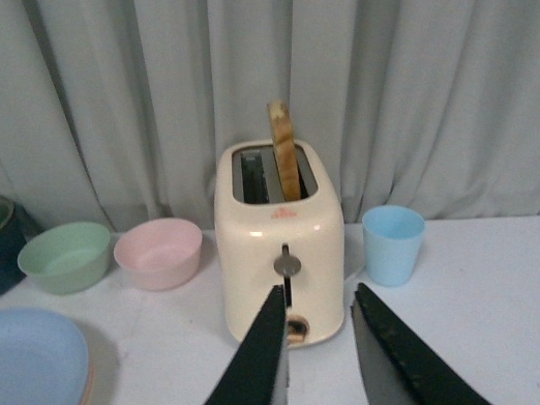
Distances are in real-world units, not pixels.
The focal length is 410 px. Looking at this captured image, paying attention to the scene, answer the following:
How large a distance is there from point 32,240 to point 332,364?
0.441 meters

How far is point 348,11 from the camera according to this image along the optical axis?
44.5cm

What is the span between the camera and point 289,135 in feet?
1.405

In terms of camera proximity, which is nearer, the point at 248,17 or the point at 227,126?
the point at 248,17

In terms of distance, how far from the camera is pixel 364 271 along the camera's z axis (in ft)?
1.821

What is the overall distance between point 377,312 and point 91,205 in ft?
2.001

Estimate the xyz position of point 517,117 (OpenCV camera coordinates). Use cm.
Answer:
(32.2, -11.0, 53.2)

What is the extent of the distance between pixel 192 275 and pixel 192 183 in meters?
0.127

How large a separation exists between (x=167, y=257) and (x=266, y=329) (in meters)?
0.541

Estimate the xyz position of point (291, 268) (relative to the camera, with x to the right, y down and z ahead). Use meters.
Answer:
(0.018, 0.058, 0.363)

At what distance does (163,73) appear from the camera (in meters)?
0.487

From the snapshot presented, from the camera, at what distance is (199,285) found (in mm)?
549

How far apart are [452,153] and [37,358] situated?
0.568m

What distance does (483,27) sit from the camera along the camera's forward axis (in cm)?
46.9

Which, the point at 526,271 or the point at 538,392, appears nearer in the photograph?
the point at 538,392

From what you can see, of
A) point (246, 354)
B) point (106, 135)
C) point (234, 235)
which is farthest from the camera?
point (106, 135)

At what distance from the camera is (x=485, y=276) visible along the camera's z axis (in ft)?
1.773

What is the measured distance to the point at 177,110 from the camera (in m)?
0.517

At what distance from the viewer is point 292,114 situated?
523mm

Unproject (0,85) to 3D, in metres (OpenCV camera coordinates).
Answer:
(-0.329, -0.143, 0.496)

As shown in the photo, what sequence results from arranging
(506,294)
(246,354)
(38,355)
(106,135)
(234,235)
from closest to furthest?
(246,354), (234,235), (38,355), (506,294), (106,135)

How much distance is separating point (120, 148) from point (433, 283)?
0.455 metres

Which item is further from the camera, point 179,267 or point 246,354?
point 179,267
